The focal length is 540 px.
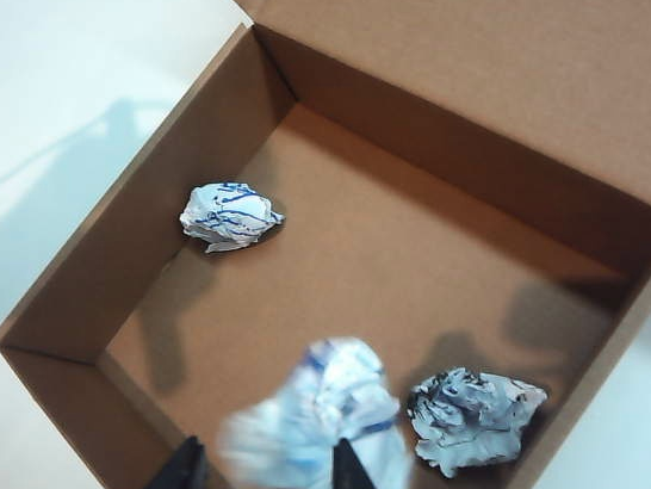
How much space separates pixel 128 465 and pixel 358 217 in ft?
0.491

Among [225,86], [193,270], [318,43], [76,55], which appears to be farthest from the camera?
[76,55]

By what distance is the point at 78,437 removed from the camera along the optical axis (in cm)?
21.7

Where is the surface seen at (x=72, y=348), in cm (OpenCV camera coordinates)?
(-12.8, 5.3, 27.5)

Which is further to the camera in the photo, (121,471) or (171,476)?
(121,471)

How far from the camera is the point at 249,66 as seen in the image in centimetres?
26.9

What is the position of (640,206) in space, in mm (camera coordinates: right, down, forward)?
(101, -12, 175)

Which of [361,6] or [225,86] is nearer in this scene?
[361,6]

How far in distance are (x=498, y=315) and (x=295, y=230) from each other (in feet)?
0.354

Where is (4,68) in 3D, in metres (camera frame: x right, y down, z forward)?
(-0.243, -0.133, 0.411)

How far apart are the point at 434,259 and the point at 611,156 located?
9.0 cm

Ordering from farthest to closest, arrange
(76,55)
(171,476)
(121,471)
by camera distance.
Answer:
(76,55) > (121,471) > (171,476)

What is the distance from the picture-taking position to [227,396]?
0.857 feet

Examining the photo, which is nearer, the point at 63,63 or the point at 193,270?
the point at 193,270

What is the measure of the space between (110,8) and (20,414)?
27.9cm

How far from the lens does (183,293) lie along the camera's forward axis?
289mm

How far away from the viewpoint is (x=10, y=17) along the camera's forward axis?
43.1 centimetres

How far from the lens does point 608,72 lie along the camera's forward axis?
7.26 inches

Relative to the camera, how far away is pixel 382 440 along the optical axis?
22.7 cm

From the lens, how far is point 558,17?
0.641ft

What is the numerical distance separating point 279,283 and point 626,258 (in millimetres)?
152

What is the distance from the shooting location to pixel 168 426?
26.5cm

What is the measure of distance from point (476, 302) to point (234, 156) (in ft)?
0.481
